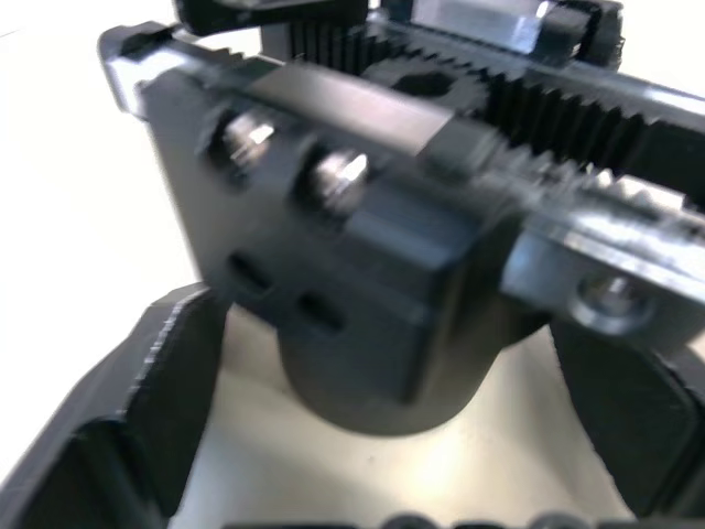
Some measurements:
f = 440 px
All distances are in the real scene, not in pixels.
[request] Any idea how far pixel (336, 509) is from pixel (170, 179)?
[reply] 6.2 cm
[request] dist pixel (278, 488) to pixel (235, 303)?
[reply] 3.5 cm
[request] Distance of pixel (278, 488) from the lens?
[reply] 7.8 cm
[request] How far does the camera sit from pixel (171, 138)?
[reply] 6.0 cm
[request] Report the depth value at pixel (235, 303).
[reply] 7.2 cm
